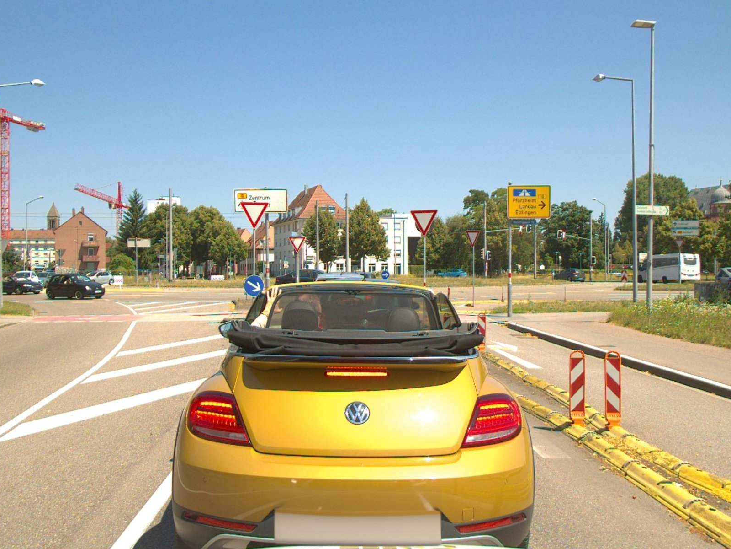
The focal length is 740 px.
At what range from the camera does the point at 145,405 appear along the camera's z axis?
28.2ft

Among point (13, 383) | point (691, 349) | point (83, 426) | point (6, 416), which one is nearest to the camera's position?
point (83, 426)

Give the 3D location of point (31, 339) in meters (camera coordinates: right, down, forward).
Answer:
(-8.46, 1.57, 18.62)

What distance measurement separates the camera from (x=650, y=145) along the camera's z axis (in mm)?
20958

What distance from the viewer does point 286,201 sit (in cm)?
2556

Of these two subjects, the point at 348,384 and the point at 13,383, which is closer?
the point at 348,384

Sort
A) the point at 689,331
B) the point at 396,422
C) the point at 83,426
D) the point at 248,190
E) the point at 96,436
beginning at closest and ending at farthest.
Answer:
the point at 396,422 → the point at 96,436 → the point at 83,426 → the point at 689,331 → the point at 248,190

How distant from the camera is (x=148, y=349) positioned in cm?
1514

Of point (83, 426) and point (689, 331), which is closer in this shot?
point (83, 426)

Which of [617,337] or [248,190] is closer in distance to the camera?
[617,337]

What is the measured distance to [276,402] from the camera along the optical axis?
338 centimetres

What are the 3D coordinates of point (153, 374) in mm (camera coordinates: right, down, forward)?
(-3242, 1454, 11272)

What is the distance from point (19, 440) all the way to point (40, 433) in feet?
1.29

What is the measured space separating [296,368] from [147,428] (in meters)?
4.37

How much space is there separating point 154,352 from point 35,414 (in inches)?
254

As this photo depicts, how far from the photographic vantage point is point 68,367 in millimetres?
12444

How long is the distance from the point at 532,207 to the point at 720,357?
45.4ft

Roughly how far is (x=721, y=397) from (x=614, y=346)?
540cm

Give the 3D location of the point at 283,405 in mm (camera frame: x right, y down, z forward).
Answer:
(-370, 564, 3334)

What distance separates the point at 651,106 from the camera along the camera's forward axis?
21.0m

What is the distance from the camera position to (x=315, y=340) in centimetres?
376

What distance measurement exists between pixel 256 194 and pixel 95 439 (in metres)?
19.0

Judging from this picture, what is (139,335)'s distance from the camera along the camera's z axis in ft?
61.1
